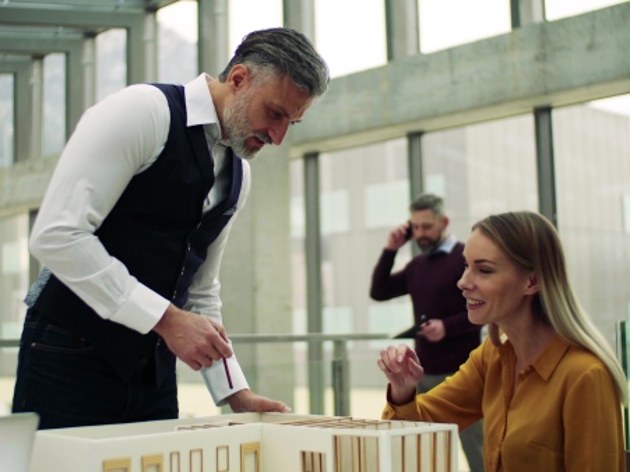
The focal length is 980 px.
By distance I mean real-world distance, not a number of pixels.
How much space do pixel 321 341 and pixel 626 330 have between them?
235 cm

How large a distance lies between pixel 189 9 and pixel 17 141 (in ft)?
10.8

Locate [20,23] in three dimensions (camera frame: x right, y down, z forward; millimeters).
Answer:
(-2962, -2142, 9719)

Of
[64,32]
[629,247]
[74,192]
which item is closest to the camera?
[74,192]

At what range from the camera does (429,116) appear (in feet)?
22.5

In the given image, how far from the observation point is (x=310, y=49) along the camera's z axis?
169cm

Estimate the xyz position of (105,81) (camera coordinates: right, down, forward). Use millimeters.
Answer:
(-2295, -1692, 10626)

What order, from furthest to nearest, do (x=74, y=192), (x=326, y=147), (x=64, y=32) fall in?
(x=64, y=32)
(x=326, y=147)
(x=74, y=192)

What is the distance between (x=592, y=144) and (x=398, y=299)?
1.98 meters

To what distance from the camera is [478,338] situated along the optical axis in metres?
4.86

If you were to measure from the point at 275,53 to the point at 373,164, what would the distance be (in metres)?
6.09

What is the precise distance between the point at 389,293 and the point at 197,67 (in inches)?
176

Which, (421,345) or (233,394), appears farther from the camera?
(421,345)

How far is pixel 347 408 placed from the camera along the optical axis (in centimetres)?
510

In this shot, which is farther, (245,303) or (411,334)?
(245,303)

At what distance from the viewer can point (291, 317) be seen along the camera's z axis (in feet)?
26.6

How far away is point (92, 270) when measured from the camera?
4.76ft

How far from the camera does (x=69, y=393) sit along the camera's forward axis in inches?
64.0

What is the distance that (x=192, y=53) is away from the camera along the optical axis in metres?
9.33

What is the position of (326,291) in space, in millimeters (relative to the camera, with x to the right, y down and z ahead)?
(91, 454, 8048)

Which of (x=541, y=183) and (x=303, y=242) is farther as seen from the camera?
(x=303, y=242)

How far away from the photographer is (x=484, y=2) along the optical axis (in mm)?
6805

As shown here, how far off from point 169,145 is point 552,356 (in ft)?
2.66
